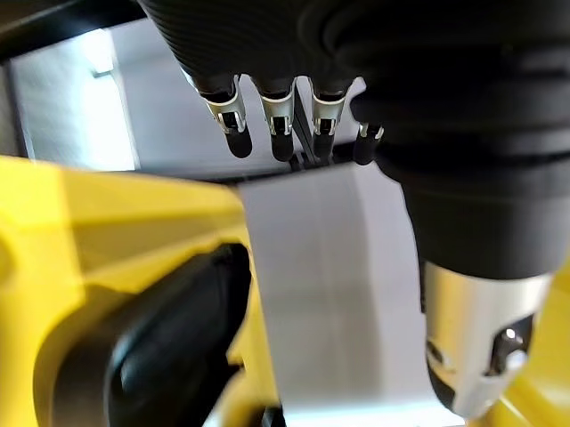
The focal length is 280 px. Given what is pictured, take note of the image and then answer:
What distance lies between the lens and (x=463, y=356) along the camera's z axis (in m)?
0.094

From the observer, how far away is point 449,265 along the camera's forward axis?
0.276 ft

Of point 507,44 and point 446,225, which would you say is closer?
point 507,44

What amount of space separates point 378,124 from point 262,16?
42 mm

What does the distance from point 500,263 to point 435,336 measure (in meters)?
0.038

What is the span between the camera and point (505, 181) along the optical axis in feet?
0.207

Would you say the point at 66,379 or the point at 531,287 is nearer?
the point at 531,287

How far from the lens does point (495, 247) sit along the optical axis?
0.236 ft

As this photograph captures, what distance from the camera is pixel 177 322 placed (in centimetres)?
20.1

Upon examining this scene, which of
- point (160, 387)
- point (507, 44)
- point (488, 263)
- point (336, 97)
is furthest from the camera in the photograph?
point (160, 387)

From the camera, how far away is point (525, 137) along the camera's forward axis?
0.199 ft

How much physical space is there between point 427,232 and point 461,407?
0.068 meters

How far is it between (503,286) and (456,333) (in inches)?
0.95

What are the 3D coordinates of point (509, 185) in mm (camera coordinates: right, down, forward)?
(49, -10, 63)

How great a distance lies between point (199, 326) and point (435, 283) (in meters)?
0.198

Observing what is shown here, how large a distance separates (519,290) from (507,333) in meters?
0.016

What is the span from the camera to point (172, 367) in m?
0.194

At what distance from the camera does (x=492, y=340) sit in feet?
0.284

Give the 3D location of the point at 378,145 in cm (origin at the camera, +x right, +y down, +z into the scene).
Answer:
(2.7, -2.6, 8.5)

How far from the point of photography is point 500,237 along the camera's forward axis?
0.070 m

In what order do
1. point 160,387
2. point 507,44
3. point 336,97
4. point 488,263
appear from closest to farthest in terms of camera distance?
point 507,44
point 488,263
point 336,97
point 160,387

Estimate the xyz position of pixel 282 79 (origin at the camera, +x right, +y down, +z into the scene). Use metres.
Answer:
(-0.003, -0.052, 0.097)

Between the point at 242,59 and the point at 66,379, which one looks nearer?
the point at 242,59
